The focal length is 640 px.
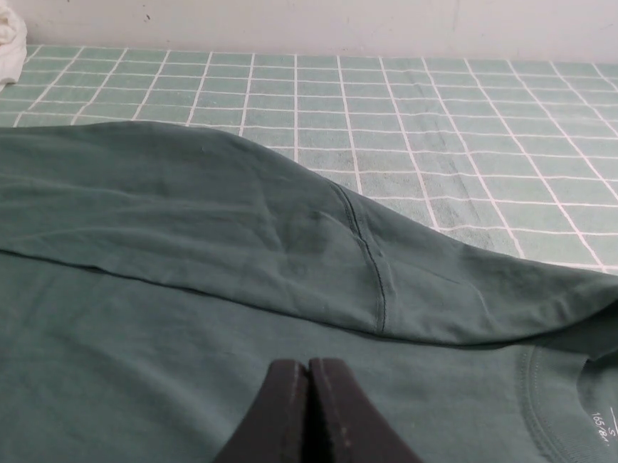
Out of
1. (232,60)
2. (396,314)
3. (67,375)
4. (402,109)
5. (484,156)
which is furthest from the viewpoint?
(232,60)

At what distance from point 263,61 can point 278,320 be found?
1.440ft

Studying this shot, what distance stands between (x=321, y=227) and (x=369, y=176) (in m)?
0.101

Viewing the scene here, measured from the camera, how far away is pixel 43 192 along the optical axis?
45.0 cm

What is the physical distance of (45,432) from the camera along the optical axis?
284 mm

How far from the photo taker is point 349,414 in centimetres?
9.3

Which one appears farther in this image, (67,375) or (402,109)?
(402,109)

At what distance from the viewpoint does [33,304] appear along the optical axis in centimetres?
35.4

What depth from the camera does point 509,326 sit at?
355 mm

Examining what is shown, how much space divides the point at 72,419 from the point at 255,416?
0.757 feet

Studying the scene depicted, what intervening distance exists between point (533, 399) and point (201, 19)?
57.4cm

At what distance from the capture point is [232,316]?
356mm

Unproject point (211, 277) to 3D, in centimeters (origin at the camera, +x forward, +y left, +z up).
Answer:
(38.2, 5.8, -2.8)

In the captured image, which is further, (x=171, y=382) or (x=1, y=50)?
(x=1, y=50)

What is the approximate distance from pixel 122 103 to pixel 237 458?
1.867ft

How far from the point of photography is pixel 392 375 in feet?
1.074

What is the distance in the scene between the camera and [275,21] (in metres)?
0.735

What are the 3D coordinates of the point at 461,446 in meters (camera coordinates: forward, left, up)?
(0.292, -0.068, -0.097)

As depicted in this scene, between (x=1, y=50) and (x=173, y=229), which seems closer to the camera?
(x=173, y=229)

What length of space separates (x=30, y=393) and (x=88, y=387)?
0.027m

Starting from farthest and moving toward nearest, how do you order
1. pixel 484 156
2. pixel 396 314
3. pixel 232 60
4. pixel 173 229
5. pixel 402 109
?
pixel 232 60
pixel 402 109
pixel 484 156
pixel 173 229
pixel 396 314

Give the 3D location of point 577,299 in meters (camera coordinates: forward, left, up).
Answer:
(0.342, -0.140, -0.036)

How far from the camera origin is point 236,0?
722 millimetres
